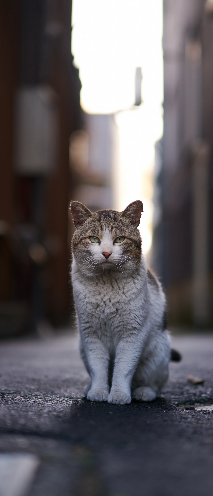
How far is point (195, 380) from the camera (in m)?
3.04
